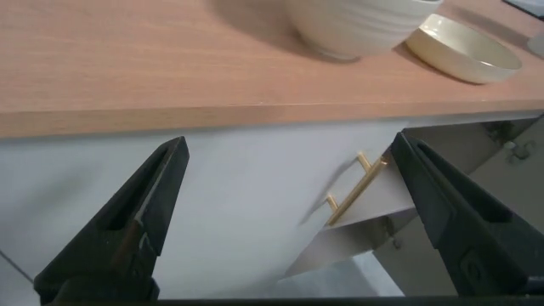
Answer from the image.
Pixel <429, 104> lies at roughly 0.279 m from the camera.
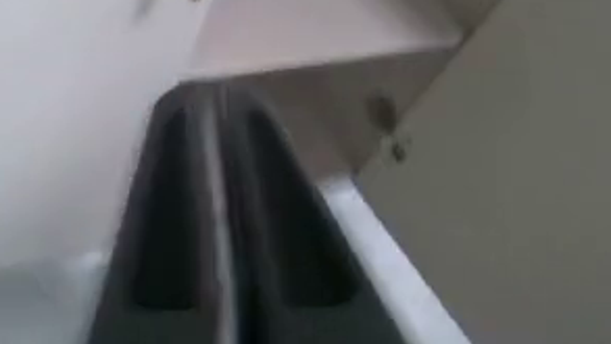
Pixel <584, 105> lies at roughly 0.764 m from the camera.
